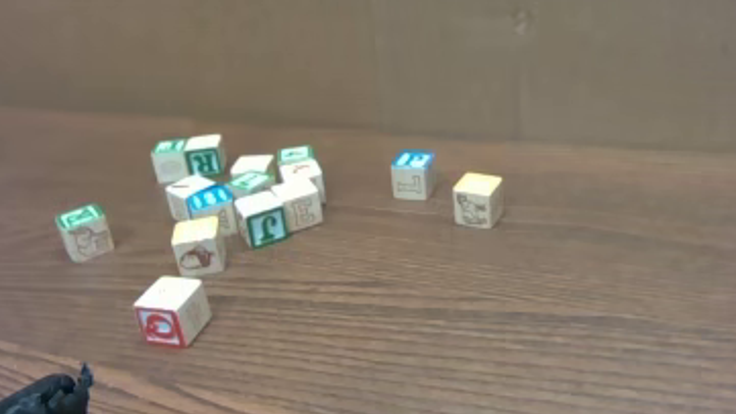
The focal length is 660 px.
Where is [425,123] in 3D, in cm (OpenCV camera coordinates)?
(6.0, -8.6, 67.6)

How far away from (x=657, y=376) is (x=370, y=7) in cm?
44.3

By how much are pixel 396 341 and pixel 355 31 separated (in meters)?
0.37

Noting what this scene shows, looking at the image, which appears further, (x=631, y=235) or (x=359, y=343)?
(x=631, y=235)

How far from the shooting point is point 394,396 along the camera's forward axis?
358 millimetres

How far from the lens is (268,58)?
73.0cm

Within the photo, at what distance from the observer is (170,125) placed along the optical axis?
0.79 metres

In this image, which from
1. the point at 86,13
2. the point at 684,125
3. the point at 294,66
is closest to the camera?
the point at 684,125

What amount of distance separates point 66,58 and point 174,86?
175 millimetres

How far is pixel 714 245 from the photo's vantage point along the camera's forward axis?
438mm

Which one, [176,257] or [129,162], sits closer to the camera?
[176,257]

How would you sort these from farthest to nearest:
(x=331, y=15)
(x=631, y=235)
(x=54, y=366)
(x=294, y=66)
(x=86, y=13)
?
(x=86, y=13)
(x=294, y=66)
(x=331, y=15)
(x=631, y=235)
(x=54, y=366)

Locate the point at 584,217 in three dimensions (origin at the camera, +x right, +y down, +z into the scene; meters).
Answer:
(0.166, 0.008, 0.493)

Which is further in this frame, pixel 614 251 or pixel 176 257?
pixel 176 257

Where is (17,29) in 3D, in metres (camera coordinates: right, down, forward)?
(-0.455, -0.233, 0.897)

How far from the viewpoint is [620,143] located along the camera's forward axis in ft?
1.95

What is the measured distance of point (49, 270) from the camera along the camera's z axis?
1.716 ft

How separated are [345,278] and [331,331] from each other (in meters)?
0.06

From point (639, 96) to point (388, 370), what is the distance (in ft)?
1.16

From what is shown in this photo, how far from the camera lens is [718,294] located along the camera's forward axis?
1.286 feet

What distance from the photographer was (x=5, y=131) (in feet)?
2.73

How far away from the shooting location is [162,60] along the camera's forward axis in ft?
2.64

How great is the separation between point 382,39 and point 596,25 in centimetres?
21.0
